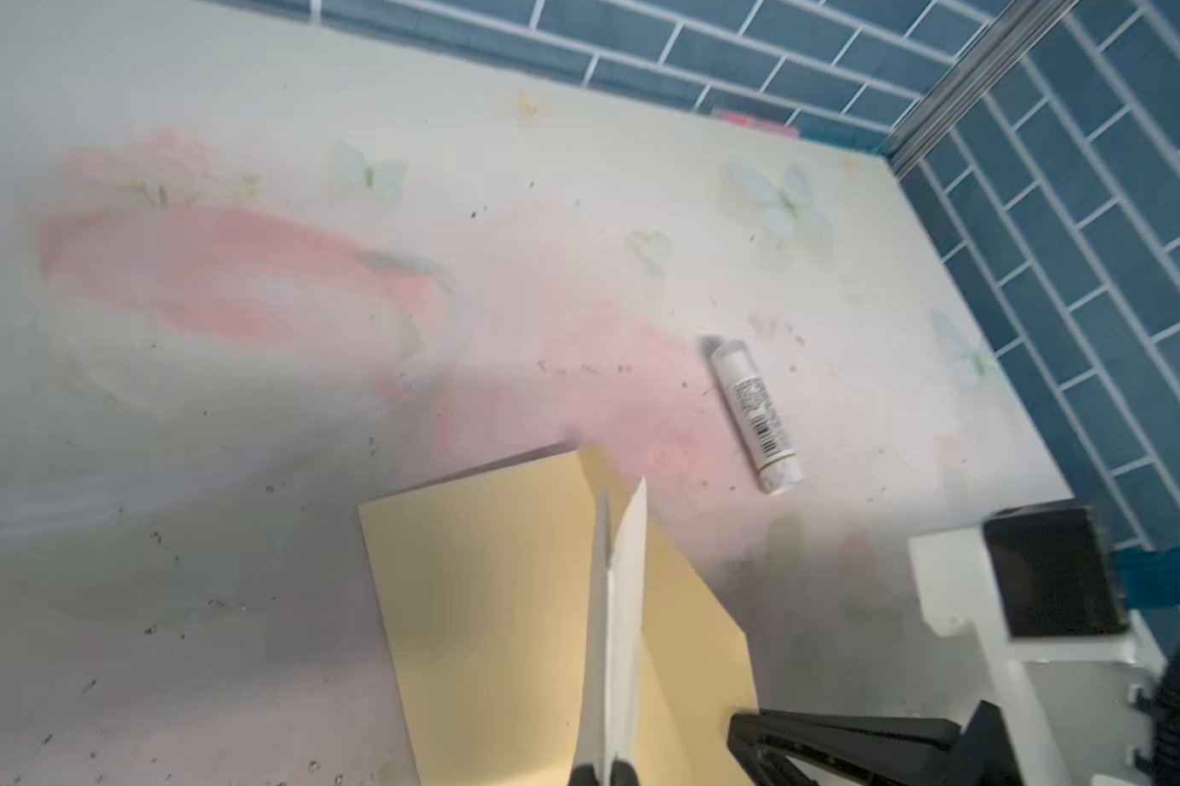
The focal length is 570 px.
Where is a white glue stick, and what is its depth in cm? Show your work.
Location: (748, 397)
Edge pixels: (727, 342), (785, 489)
Size in pixels = sqrt((785 - 727)^2 + (489 - 342)^2) = 158 px
Real size ≈ 10.0 cm
Depth = focal length * real size / size in pixels = 570 * 10.0 / 158 = 36.1 cm
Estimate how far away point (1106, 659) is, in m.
0.145
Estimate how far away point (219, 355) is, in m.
0.266
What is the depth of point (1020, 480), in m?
0.515
